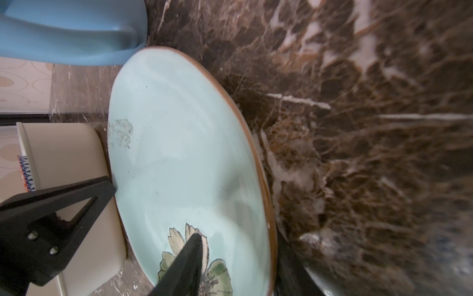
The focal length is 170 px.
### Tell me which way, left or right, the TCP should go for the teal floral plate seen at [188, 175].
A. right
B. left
B

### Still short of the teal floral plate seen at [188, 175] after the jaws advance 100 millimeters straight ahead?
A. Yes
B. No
B

